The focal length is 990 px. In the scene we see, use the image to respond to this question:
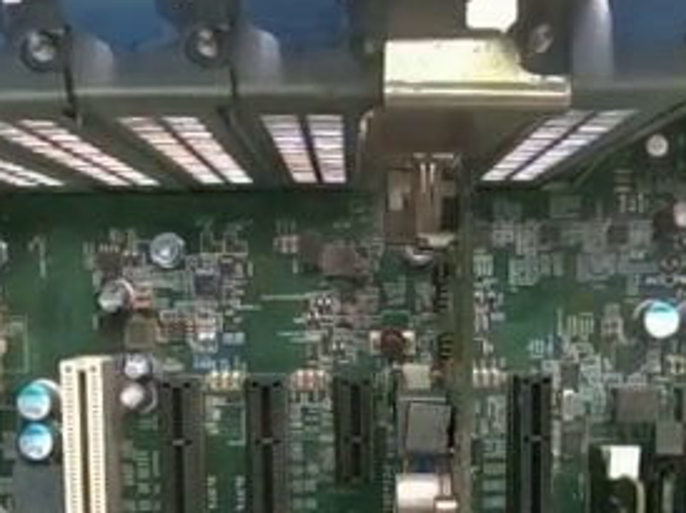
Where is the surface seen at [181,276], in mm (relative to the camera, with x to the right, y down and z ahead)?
(-38, 5, 232)

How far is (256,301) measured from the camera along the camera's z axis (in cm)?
23.1

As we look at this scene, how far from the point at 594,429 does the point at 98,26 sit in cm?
15.7

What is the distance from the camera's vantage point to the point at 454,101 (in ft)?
0.415

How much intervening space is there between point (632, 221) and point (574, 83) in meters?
0.114

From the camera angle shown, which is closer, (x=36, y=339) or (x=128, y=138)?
(x=128, y=138)

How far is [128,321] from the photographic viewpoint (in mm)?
230

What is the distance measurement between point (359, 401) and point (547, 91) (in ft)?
0.369

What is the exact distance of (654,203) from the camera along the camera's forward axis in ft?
0.759

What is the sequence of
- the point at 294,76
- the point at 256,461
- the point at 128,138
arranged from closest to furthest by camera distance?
the point at 294,76 → the point at 128,138 → the point at 256,461

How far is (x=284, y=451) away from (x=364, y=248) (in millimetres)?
51

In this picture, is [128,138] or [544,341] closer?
[128,138]

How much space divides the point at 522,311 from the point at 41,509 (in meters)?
0.121

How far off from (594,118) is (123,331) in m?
0.128

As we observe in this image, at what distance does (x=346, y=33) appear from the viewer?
0.399ft

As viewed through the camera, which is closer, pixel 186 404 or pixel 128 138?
pixel 128 138

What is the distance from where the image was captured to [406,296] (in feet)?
0.758

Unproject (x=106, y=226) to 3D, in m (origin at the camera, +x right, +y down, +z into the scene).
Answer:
(-0.055, -0.007, 0.232)

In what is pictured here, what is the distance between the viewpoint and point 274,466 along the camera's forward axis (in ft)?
0.740

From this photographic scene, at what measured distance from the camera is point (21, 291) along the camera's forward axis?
231mm

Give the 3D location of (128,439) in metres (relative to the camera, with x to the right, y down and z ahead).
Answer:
(-0.050, 0.043, 0.229)

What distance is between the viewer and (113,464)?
0.731 feet

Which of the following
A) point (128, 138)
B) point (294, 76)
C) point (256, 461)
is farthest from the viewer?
point (256, 461)
